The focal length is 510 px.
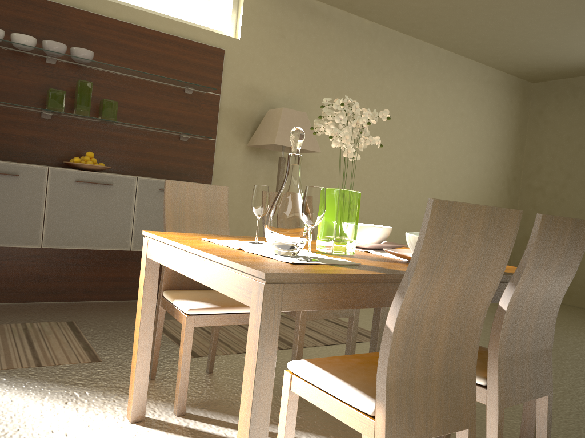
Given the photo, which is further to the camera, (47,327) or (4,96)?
(4,96)

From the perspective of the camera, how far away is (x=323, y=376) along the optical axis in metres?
1.49

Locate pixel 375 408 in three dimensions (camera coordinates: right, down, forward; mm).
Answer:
(212, 484, 1290)

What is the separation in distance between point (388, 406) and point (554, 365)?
2.93 meters

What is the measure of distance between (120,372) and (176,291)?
0.56m

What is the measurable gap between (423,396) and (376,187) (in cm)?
451

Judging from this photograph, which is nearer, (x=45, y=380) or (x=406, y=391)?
(x=406, y=391)

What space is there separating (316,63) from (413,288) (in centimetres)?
426

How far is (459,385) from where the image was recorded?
4.64 ft

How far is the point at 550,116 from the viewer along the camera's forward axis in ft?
22.8

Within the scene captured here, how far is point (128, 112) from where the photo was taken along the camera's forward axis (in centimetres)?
410

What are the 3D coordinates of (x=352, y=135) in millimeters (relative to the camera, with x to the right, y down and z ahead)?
(233, -323, 1957)

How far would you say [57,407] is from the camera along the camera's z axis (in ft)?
7.05

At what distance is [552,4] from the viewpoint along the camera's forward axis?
15.0ft

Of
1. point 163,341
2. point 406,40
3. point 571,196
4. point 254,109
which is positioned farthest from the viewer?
point 571,196

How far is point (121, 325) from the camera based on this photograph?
11.5 ft

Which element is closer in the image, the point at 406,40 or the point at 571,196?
the point at 406,40

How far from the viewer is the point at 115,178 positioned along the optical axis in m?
3.76

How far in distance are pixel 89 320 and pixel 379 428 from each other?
278 centimetres

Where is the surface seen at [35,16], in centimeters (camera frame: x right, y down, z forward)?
(-187, -147, 368)

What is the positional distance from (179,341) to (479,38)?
4638 millimetres

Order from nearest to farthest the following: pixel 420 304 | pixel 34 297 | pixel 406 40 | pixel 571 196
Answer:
1. pixel 420 304
2. pixel 34 297
3. pixel 406 40
4. pixel 571 196

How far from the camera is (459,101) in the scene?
250 inches
